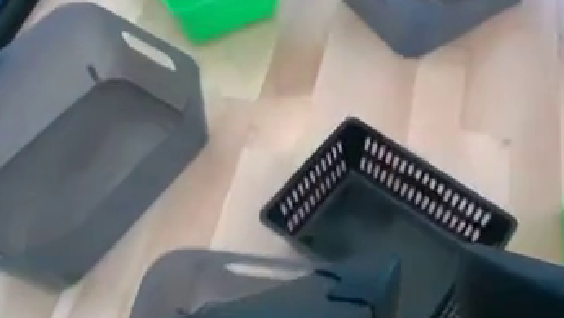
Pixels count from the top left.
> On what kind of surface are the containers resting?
A light wooden surface.
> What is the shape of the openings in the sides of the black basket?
Small, elongated slots.
> Report the point-to-point distance between the grey basket at pixel [198, 291] and the point at [484, 176]. In cm, please. Roughly is fine.
approximately 26 cm
> What's the distance to the point at [13, 258] from the camera position, in cm? Roughly is fine.
approximately 38 cm
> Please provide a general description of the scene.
Several open plastic containers are spread over a pale wood-patterned surface. Most are dark grey with smooth sides, while one is black with perforated sides and another, at the top edge, is bright green. Dark parts that appear to belong to a gripper extend into view along the bottom.
